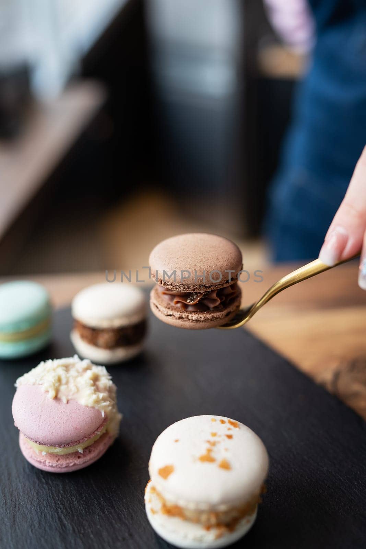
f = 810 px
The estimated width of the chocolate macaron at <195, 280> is 44 mm.
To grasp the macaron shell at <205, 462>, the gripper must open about 47 mm.
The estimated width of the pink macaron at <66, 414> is 49 mm.
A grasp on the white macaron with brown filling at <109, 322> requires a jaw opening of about 46 mm.
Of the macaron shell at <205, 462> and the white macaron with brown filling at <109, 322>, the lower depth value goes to the macaron shell.
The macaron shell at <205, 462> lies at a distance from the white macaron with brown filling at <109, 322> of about 137 mm.
